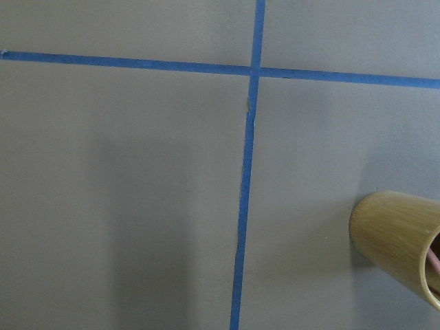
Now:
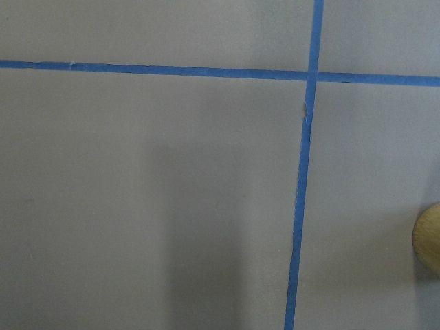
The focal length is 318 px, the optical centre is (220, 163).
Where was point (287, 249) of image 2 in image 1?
[232, 242]
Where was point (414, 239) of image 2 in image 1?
[351, 228]
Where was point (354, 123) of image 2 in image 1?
[295, 118]
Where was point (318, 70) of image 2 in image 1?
[260, 65]
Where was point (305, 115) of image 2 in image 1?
[249, 110]
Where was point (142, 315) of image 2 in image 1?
[85, 317]
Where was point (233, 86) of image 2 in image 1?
[177, 79]
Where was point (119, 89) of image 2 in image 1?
[57, 81]
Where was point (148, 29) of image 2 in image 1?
[87, 18]
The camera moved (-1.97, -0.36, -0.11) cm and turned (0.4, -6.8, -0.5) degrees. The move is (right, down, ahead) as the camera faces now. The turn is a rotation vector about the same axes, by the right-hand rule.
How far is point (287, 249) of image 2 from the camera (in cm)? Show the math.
Same point in image 1: (232, 242)
Lens distortion: small
With the camera's turn undone = (232, 242) rotated by (-0.4, 6.8, 0.5) degrees = (269, 246)
Shift in x = 269 - 287 = -18 px
Pixels from centre = 269 - 220 = 49 px
Depth = (focal length · move right - pixels from centre · move ahead) / shift = (318 · (-1.97) - 49 · (-0.11)) / (-18) = (-626.46 - (-5.39)) / (-18) = -621.07 / (-18) = 34.5 cm
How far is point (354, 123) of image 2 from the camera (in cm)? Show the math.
Same point in image 1: (295, 118)
Lens distortion: small
With the camera's turn undone = (295, 118) rotated by (-0.4, 6.8, 0.5) degrees = (336, 120)
Shift in x = 336 - 354 = -18 px
Pixels from centre = 336 - 220 = 116 px
Depth = (focal length · move right - pixels from centre · move ahead) / shift = (318 · (-1.97) - 116 · (-0.11)) / (-18) = (-626.46 - (-12.76)) / (-18) = -613.7 / (-18) = 34.1 cm
